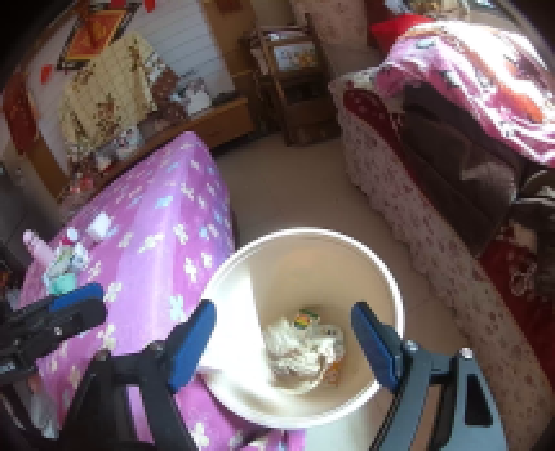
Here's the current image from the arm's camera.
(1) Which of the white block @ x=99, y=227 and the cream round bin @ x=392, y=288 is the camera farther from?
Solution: the white block
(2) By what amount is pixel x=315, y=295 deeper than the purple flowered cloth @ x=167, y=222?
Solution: 124 mm
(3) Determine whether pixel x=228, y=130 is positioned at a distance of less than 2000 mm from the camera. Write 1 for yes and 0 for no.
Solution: 1
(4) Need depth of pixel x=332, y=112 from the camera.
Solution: 1134 mm
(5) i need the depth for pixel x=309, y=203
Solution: 908 mm
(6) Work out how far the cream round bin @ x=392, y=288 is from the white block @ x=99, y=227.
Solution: 519 mm
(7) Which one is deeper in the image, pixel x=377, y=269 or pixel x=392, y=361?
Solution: pixel x=377, y=269
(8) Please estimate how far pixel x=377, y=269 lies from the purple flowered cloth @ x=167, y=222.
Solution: 306 mm
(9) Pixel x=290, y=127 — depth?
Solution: 1166 mm
